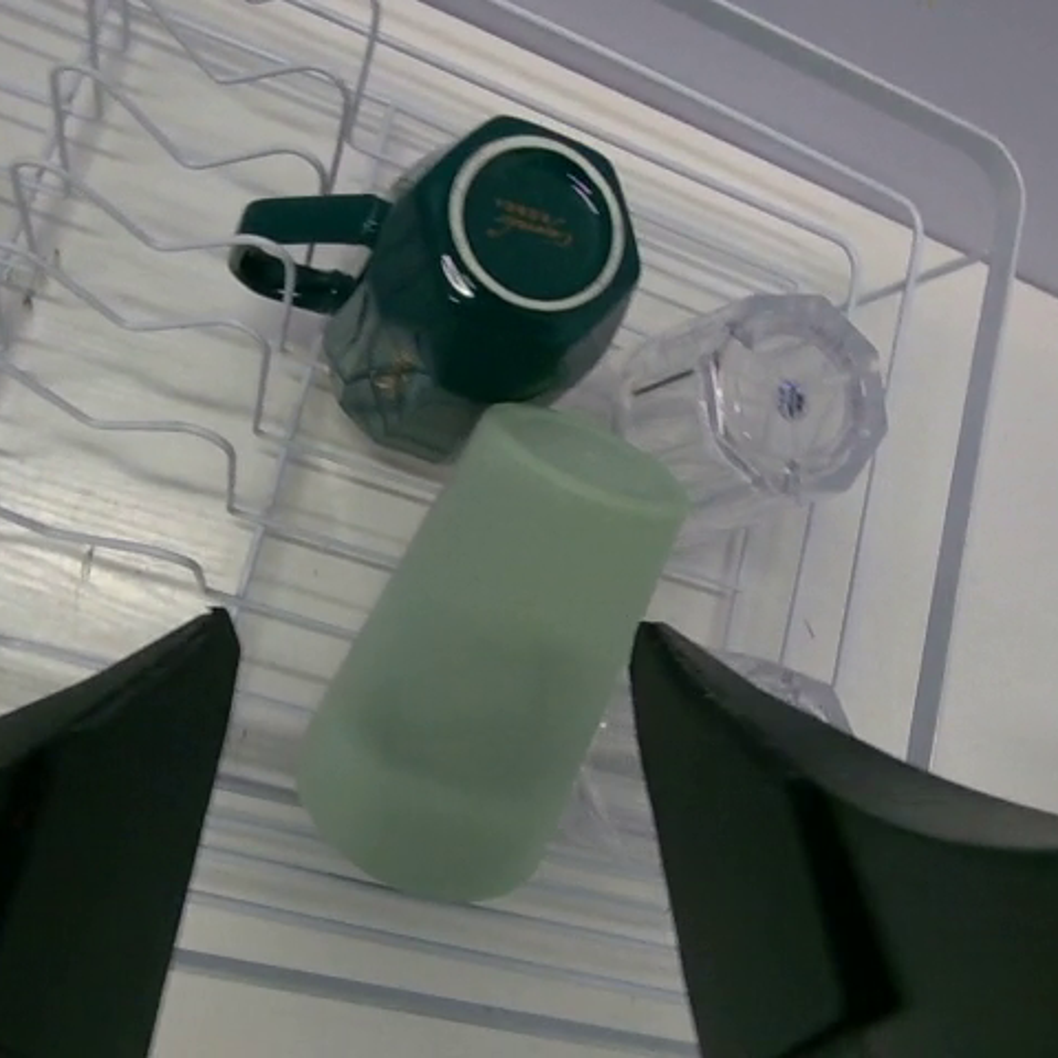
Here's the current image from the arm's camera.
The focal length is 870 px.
Check this for me: is the pale mint-green cup wider than 5.9 inches? no
On the image's horizontal axis, does the dark green mug fall left or right of the dish rack at x=124, y=457? right
Is the pale mint-green cup on the right-hand or left-hand side of the dish rack at x=124, y=457 in this picture? right
